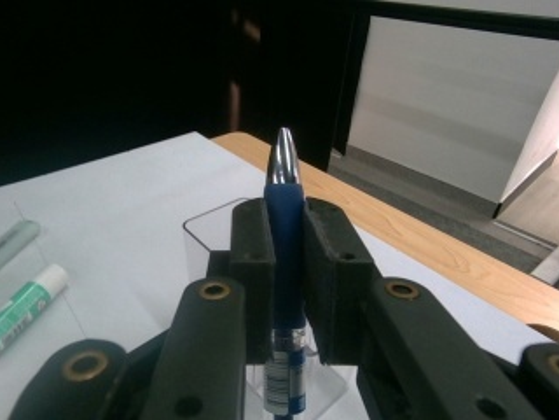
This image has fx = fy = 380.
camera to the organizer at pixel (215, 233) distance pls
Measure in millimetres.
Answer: Close to 283 millimetres.
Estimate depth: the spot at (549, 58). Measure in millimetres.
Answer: Its depth is about 1322 millimetres.
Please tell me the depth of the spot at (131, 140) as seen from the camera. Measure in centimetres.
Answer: Approximately 133 centimetres.
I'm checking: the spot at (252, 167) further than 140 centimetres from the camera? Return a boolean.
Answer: false
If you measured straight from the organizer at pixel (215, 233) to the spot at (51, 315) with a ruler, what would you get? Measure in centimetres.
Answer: Somewhere around 17 centimetres.
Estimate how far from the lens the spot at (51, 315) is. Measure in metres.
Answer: The depth is 0.31 metres.
